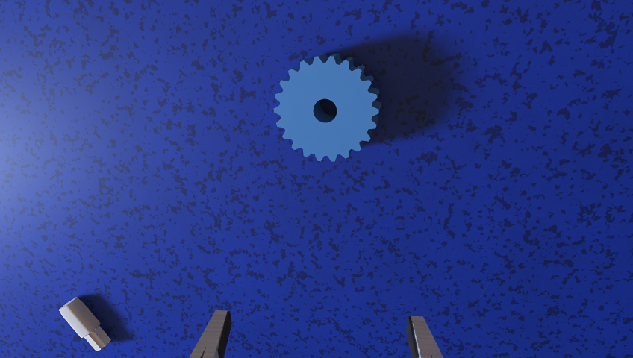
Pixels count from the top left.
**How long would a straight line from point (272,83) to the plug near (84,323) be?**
23.1 centimeters

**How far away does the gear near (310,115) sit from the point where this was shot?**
22.2 centimeters

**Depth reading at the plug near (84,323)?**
31.7 centimeters

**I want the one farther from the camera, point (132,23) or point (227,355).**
point (227,355)

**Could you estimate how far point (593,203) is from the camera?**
23.0 centimeters

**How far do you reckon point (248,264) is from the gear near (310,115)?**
11.8 centimeters

